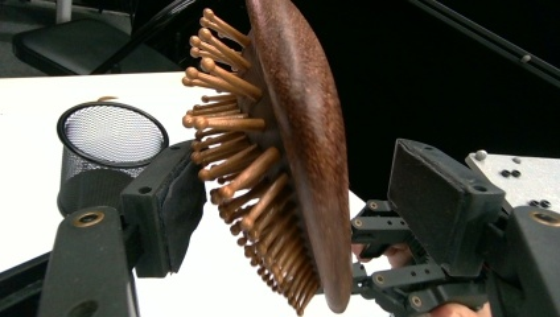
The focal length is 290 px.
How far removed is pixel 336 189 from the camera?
0.274 ft

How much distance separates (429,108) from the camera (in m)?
1.014

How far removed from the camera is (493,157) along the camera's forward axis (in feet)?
0.554

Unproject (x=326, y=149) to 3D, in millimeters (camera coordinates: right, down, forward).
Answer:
(13, -2, 82)

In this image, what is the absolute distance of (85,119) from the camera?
26.3cm

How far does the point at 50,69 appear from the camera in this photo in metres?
0.785

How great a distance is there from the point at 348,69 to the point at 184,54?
69.3cm

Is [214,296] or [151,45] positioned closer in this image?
[214,296]

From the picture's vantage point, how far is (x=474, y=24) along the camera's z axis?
86.0 cm

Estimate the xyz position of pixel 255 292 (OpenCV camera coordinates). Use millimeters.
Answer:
(-27, 149, 317)

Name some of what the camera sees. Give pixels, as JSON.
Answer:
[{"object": "wooden bristles", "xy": [238, 165]}]

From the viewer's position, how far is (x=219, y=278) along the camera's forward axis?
1.016 ft

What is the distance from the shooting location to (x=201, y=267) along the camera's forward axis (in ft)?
1.013

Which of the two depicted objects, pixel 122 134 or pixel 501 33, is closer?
pixel 122 134

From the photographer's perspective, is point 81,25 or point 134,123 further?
point 81,25

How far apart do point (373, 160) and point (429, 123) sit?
25.9cm

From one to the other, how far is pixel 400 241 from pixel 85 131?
0.948 feet

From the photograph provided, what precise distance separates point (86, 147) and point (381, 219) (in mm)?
275
